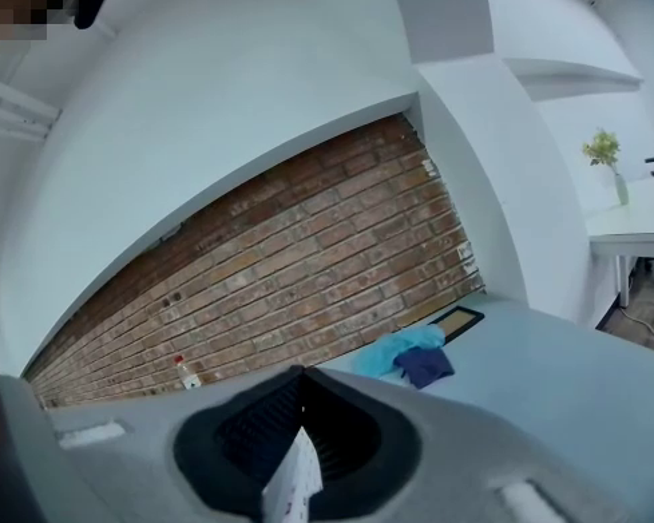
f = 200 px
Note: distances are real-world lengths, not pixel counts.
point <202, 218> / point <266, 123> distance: 396 millimeters.
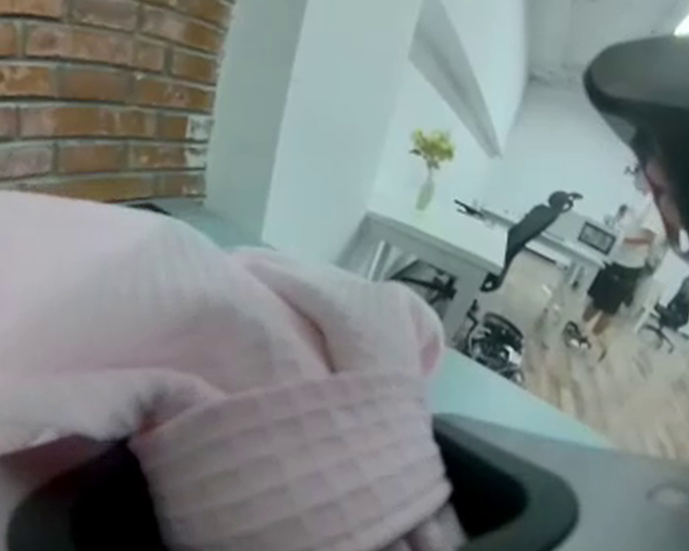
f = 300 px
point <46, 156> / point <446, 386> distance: 625 millimeters.
